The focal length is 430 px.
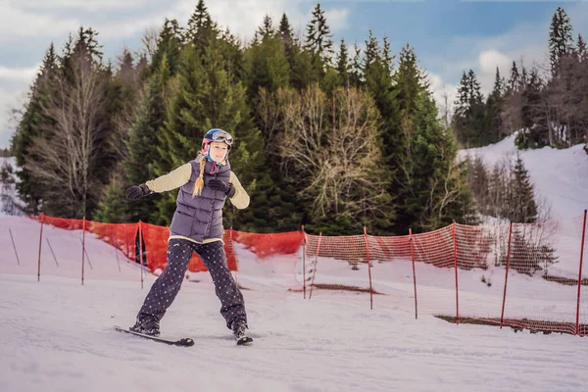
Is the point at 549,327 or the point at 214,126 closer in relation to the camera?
the point at 549,327

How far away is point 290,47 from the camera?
35031 millimetres

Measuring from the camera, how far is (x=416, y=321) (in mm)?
6895

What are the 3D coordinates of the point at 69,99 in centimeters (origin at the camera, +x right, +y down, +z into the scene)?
(-1553, -667, 2992)

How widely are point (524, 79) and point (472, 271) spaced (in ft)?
229

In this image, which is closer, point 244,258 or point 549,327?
point 549,327

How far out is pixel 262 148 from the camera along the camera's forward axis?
2442cm

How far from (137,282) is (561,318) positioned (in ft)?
35.4

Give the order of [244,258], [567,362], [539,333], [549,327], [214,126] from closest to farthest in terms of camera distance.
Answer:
1. [567,362]
2. [539,333]
3. [549,327]
4. [244,258]
5. [214,126]

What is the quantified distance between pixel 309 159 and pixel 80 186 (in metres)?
16.1

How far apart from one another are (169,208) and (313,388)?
18840mm

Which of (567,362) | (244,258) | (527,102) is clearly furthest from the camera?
(527,102)

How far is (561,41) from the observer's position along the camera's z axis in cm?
7162

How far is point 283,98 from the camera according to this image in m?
26.6

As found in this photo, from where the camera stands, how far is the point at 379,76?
97.2 ft

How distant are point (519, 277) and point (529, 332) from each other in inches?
547

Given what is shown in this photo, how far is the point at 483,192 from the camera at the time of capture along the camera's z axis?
35156mm

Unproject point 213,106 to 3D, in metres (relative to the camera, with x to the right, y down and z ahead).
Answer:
(-4.22, -4.68, 22.62)

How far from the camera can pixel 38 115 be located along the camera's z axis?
3250cm

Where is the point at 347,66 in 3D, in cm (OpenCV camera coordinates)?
(406, -986, 3291)

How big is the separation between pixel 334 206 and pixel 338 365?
19625 mm

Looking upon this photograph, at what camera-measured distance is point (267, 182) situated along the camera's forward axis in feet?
77.8

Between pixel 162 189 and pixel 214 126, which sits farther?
pixel 214 126
